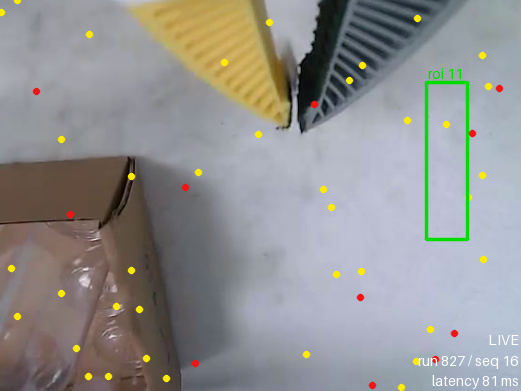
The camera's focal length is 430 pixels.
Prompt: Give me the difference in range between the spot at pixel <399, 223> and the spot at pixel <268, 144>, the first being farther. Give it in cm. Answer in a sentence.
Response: Relative to the spot at pixel <268, 144>, the spot at pixel <399, 223> is further back by 3.4 cm.

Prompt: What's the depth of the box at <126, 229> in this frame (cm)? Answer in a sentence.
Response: The range from the camera to the box at <126, 229> is 18.0 cm.

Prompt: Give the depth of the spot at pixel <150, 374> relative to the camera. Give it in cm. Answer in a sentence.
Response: Measured from the camera, the spot at pixel <150, 374> is 21.2 cm away.

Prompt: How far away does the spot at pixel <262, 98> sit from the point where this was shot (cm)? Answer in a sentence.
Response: The spot at pixel <262, 98> has a depth from the camera of 11.9 cm.

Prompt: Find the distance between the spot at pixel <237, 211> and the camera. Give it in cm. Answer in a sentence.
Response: The camera is separated from the spot at pixel <237, 211> by 22.3 cm.

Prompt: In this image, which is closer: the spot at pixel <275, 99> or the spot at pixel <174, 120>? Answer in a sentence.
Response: Looking at the spot at pixel <275, 99> and the spot at pixel <174, 120>, the camera sits closer to the spot at pixel <275, 99>.

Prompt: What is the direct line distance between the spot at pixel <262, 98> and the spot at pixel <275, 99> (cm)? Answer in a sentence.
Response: The Euclidean distance from the spot at pixel <262, 98> to the spot at pixel <275, 99> measures 0.4 cm.

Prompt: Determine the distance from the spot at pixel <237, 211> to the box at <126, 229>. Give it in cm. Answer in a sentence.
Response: The straight-line distance between the spot at pixel <237, 211> and the box at <126, 229> is 6.2 cm.

